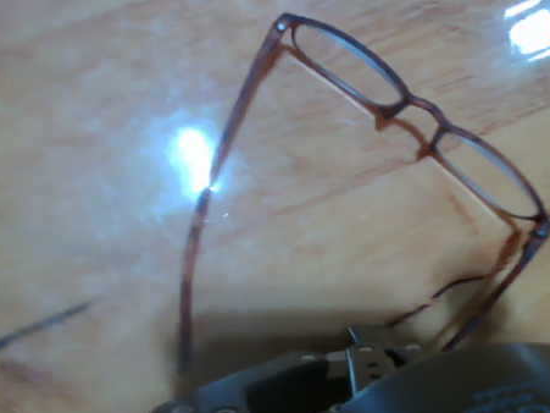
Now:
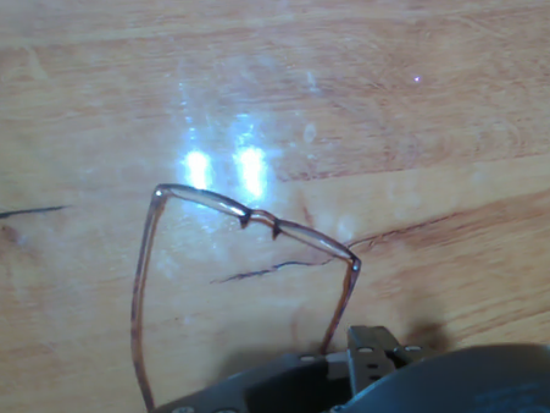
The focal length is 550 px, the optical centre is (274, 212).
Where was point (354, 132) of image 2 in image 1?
[487, 63]
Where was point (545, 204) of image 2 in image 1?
out of view
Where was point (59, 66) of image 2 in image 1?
[14, 82]
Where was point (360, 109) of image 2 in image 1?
[486, 26]
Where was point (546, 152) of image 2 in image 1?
out of view
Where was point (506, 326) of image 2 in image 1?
out of view
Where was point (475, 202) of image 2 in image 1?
out of view
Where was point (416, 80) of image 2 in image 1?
out of view
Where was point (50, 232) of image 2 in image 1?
[81, 349]
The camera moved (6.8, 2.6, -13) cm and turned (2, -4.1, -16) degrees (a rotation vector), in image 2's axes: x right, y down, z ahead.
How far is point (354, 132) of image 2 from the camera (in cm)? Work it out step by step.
In image 1: (487, 63)
Lens distortion: small
With the camera's turn undone = (487, 63) rotated by (-2, 4.1, 16) degrees = (563, 150)
Parallax in x = 563 - 354 = 209 px
Pixels from centre = 563 - 274 = 289 px
Depth = (focal length * move right - pixels from centre * move ahead) / parallax = (550 * 6.8 - 289 * (-13)) / 209 = (3740 - (-3757)) / 209 = 7497 / 209 = 35.9 cm
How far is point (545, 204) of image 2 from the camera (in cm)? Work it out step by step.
In image 1: out of view, so can't triangulate
Depth by eye: about 36.7 cm
